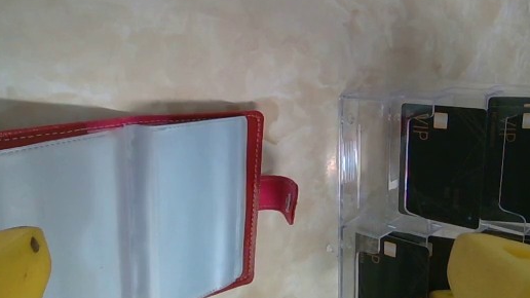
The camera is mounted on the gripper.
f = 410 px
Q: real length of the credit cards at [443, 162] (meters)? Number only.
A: 0.083
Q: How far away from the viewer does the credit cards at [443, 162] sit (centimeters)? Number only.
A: 27.9
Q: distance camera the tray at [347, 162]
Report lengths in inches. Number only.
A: 11.8
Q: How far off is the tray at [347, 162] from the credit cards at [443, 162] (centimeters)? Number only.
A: 6.5
